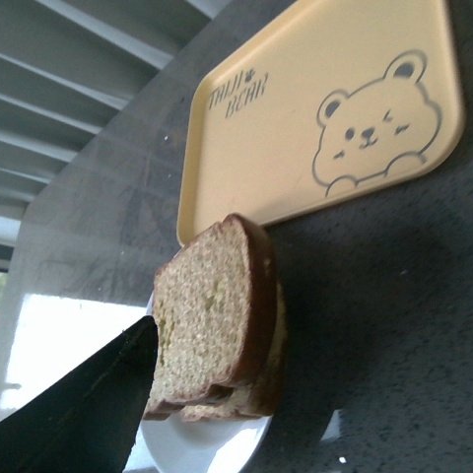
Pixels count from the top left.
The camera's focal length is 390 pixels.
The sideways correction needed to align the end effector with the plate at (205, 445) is 0.07 metres to the left.
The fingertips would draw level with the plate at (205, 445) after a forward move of 0.10 metres.
